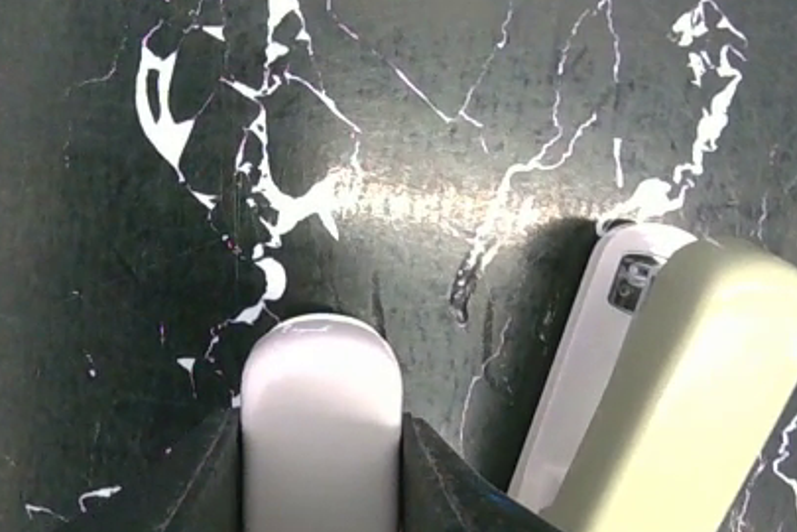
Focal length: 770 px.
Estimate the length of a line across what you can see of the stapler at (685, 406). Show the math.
Physical span: about 4.9 cm
Edges: (557, 359), (767, 436)
Span in pixels = sqrt((767 - 557)^2 + (436 - 359)^2) = 224 px
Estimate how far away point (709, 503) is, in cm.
15.2
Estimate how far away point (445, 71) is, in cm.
17.5
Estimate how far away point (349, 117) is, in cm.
17.6
